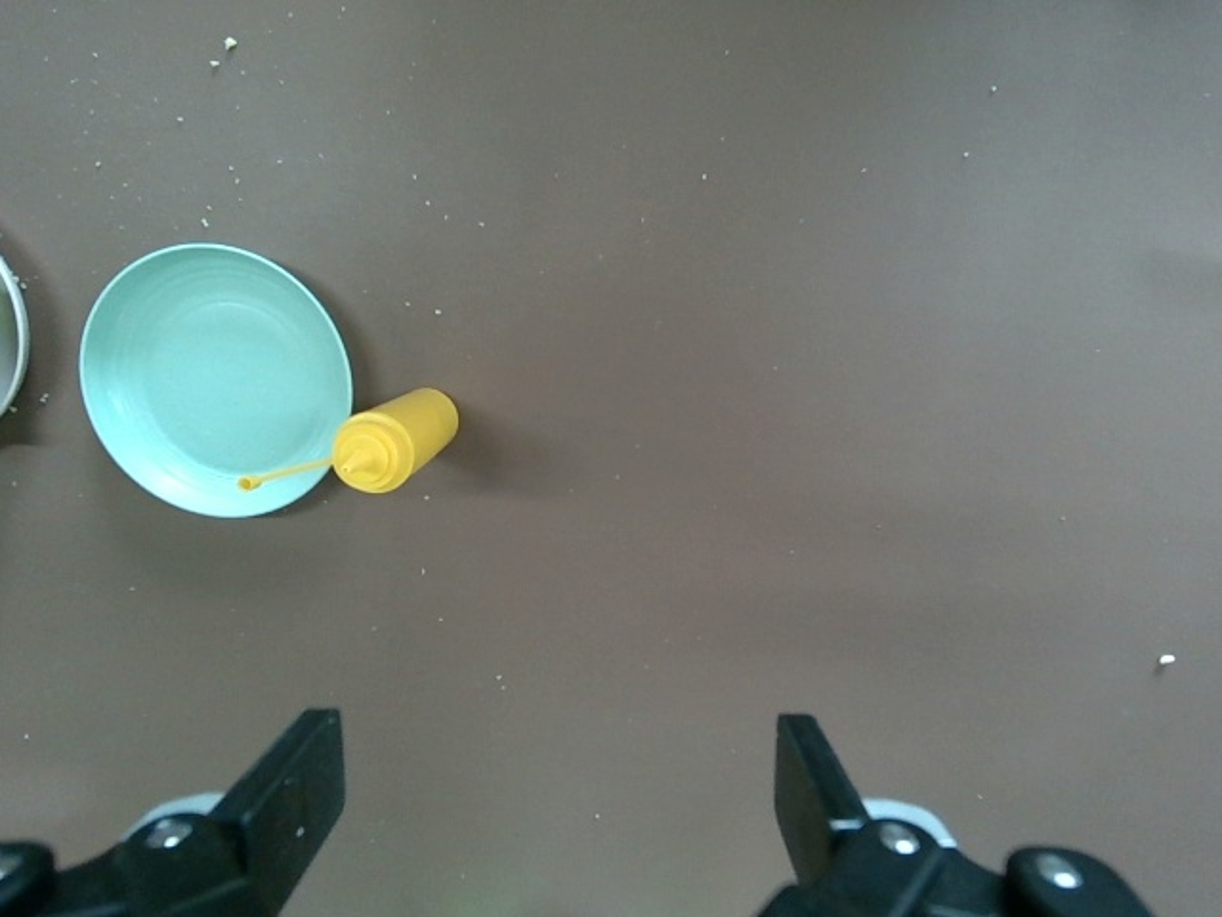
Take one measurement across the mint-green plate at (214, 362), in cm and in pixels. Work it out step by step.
Real size ≈ 19.6 cm
Opposite edges: (164, 498), (264, 259)
Size in pixels = √((264 − 164)² + (498 − 259)²) = 259 px
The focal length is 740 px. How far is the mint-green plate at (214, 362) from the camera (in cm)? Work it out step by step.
Depth = focal length × real size ÷ size in pixels = 740 × 19.6 ÷ 259 = 56.0 cm
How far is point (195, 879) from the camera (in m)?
0.096
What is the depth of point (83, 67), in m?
0.513
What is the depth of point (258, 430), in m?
0.559
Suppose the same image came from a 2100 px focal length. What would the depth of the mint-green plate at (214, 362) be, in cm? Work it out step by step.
Depth = focal length × real size ÷ size in pixels = 2100 × 19.6 ÷ 259 = 158.9 cm
